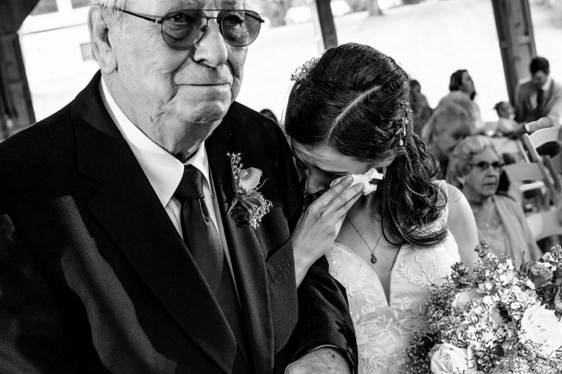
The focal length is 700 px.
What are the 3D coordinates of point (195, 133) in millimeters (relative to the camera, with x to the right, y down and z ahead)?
(-208, -130, 1711)

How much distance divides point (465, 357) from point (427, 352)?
0.36 meters

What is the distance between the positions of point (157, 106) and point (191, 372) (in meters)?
0.63

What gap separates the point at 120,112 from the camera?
174 cm

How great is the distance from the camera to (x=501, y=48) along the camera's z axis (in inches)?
535

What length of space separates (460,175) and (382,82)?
9.21ft

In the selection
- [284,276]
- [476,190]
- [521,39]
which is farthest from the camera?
[521,39]

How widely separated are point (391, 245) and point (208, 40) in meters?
1.30

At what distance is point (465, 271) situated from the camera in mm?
2286

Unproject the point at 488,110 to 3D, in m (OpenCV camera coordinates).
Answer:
(6.17, -2.27, 20.74)

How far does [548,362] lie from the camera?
2.05 m

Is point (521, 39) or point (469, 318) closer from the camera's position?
point (469, 318)

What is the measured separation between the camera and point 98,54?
1712 millimetres

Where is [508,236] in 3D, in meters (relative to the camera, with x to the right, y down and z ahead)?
(1.59, 0.35, 4.87)

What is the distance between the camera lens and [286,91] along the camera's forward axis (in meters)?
2.62

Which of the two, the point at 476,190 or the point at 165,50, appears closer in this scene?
the point at 165,50

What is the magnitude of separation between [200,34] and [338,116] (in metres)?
0.83

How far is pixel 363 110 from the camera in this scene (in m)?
2.38

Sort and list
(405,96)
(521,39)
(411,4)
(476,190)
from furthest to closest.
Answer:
(411,4), (521,39), (476,190), (405,96)

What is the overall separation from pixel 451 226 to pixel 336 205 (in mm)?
710

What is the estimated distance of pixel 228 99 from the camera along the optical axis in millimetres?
1705

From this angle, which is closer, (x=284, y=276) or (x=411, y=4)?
(x=284, y=276)

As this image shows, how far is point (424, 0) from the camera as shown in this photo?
2734cm
